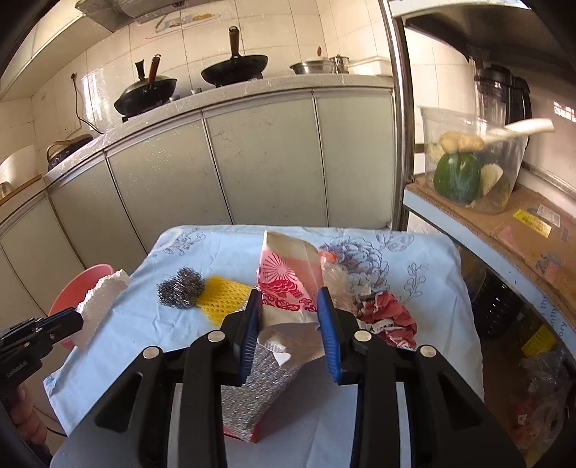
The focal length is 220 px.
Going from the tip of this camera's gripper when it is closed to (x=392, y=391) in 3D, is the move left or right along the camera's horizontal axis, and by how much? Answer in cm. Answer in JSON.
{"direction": "right", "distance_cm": 3.0}

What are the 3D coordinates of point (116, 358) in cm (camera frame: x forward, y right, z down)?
(19.5, -23.0, 16.1)

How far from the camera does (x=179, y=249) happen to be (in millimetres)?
370

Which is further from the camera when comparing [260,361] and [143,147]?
[143,147]

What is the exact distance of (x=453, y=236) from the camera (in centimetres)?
30.2

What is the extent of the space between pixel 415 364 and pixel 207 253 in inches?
13.88

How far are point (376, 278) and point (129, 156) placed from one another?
2.729ft

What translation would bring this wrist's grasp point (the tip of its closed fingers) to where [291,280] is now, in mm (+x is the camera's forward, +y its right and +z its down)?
(14, 1, -8)

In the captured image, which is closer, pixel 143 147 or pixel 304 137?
pixel 143 147

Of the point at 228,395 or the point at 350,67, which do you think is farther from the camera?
the point at 350,67

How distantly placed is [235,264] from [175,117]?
1.967 feet

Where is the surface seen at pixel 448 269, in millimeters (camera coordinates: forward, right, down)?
(228, 205, 41)

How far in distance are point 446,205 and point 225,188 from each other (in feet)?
2.303

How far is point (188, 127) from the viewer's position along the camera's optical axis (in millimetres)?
631

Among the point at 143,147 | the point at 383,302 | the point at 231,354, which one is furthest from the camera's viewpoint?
the point at 143,147

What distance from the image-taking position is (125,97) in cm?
62.0

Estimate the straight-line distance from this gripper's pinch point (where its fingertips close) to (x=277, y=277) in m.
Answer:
0.019

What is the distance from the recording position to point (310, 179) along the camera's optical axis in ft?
2.835

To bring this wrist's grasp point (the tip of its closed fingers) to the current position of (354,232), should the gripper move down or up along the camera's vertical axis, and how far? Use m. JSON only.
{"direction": "up", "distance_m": 0.043}

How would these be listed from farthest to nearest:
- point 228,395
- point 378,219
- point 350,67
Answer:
point 378,219
point 350,67
point 228,395

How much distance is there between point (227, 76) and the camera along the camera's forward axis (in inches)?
28.94

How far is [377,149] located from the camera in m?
0.876

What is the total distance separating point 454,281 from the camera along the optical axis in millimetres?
213

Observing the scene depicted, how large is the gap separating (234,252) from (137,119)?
2.053ft

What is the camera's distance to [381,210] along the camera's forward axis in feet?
3.471

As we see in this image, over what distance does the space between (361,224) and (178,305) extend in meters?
0.962

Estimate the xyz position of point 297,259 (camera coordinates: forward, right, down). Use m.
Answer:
(0.161, 0.006, 0.016)
